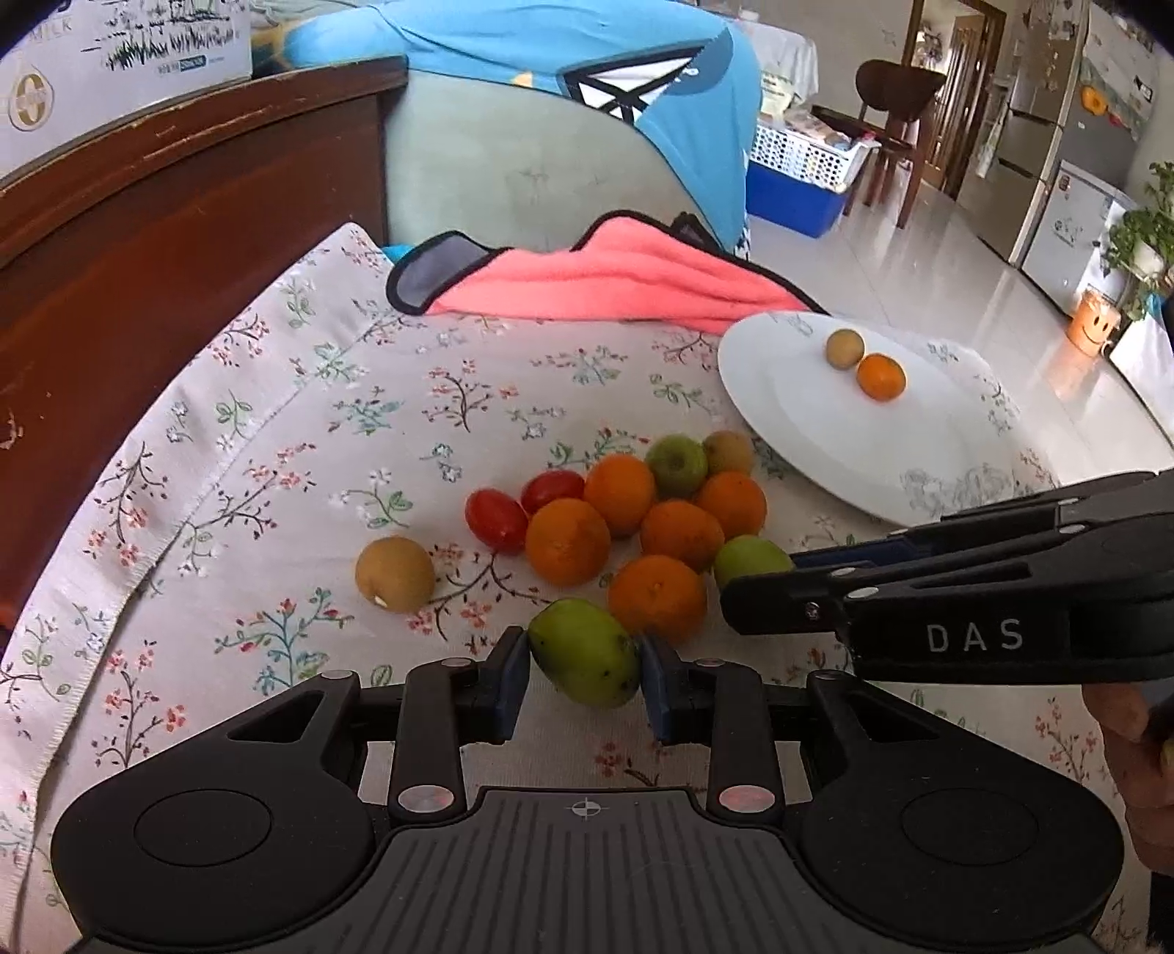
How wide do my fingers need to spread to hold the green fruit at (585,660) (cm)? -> Looks like 3.4 cm.
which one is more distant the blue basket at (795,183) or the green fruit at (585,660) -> The blue basket is deeper.
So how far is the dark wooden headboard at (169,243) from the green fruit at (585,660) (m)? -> roughly 0.286 m
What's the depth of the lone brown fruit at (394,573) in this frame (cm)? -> Around 17.9 cm.
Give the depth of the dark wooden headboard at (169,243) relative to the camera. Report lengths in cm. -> The dark wooden headboard at (169,243) sits about 19.8 cm away.
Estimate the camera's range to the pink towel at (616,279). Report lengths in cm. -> Close to 34.9 cm.
